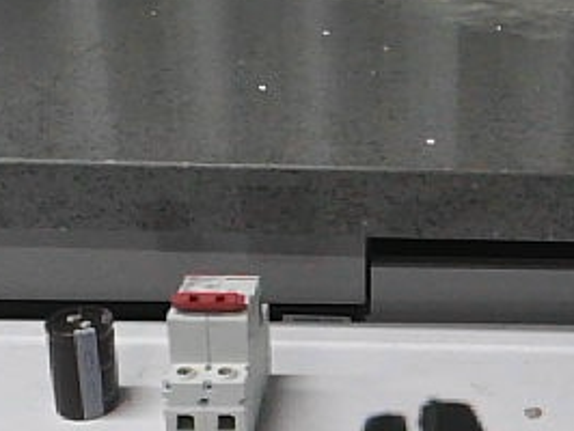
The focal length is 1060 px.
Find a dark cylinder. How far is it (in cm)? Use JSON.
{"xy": [80, 328], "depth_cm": 47.7}
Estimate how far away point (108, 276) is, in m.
0.583
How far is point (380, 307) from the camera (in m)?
0.581
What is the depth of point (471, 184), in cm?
55.2
